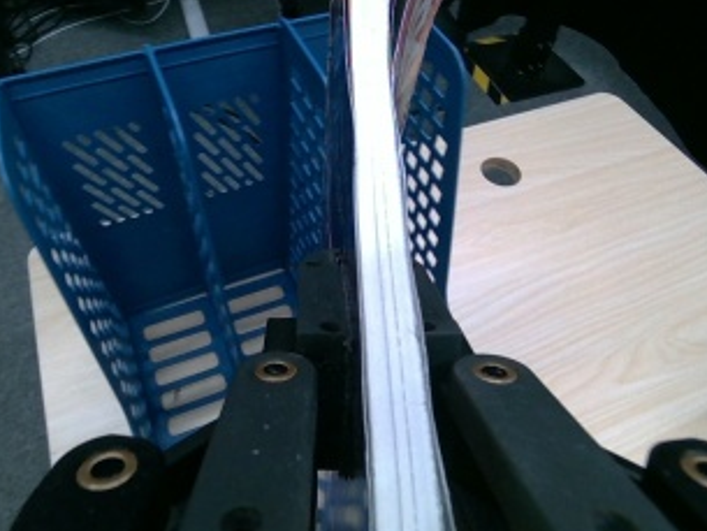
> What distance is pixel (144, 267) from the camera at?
43.3 cm or so.
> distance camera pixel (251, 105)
It's 34.7 cm away.
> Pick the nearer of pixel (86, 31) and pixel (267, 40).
Going with pixel (267, 40).
